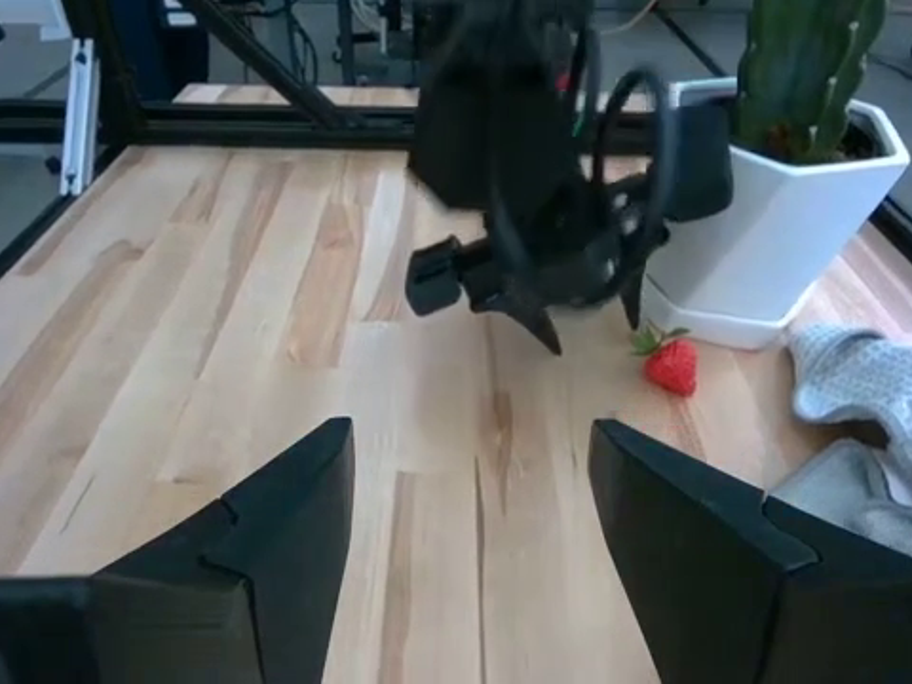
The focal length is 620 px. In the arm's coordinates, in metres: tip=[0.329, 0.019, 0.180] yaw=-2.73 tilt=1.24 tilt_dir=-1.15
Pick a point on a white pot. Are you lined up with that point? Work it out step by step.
White pot: pixel (770, 217)
Going straight down, the gripper lands: below the picture
Error right in the picture ≈ 0.174 m
Error up in the picture ≈ 0.229 m
Picture right, in the arm's axes = (cos(yaw), sin(yaw)) = (cos(-2.73), sin(-2.73)) = (-0.916, -0.400)
Picture up, in the arm's axes = (-sin(yaw), cos(yaw)) = (0.400, -0.916)
Move = error right × picture right + error up × picture up = 0.174 × (-0.916, -0.400) + 0.229 × (0.400, -0.916) = (-0.068, -0.279) m
New position = tip + move = (0.329, 0.019) + (-0.068, -0.279) = (0.261, -0.260) m
Distance to move = √((-0.068)² + (-0.279)²) = 0.287 m
Lined up (within 0.02 m)? 0.287 ≥ 0.02, so no
